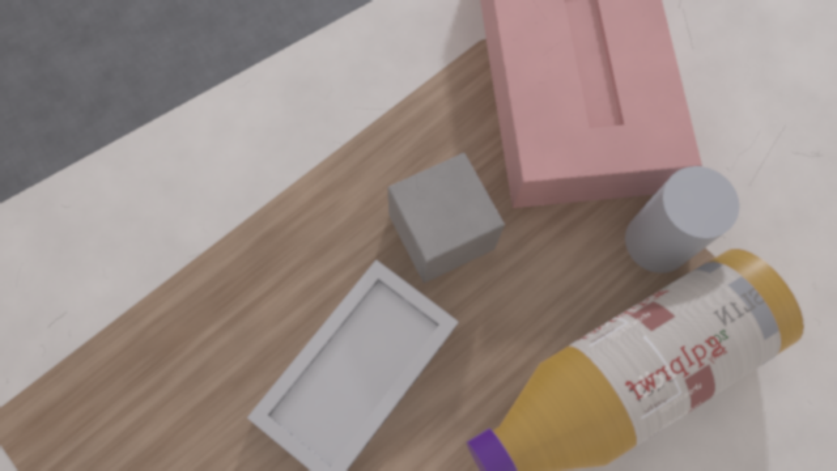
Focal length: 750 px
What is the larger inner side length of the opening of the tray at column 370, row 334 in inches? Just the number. 4
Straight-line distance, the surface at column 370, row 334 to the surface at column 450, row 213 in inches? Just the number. 3
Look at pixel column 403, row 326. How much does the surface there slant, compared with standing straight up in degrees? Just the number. 90
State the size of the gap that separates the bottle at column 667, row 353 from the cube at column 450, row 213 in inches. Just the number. 3
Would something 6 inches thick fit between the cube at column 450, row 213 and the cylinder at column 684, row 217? no
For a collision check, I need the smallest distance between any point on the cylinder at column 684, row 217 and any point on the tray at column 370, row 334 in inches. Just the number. 4
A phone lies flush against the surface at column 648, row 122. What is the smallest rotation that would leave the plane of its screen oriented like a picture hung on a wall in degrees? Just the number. 90
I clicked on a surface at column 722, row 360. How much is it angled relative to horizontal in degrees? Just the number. 31
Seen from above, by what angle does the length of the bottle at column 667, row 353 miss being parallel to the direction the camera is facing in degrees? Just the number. 56
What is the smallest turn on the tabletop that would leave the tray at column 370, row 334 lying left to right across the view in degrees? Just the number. 53
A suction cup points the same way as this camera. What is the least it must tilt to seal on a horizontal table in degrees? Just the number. 18
